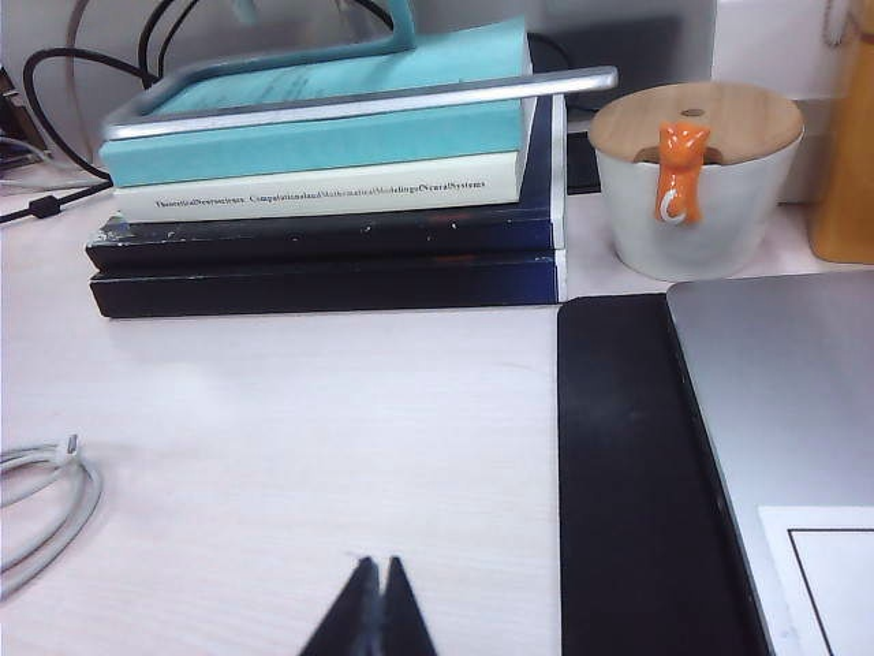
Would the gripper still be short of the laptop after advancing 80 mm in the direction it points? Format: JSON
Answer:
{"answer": true}
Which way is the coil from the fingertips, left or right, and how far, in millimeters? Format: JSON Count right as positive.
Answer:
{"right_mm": -175}
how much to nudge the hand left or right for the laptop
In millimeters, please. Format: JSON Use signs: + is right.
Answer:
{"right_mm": 146}
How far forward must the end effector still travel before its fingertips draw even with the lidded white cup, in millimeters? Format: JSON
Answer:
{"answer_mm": 228}
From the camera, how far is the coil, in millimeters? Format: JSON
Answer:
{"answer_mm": 281}
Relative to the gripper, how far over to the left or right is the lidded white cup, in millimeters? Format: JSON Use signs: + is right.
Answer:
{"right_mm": 122}
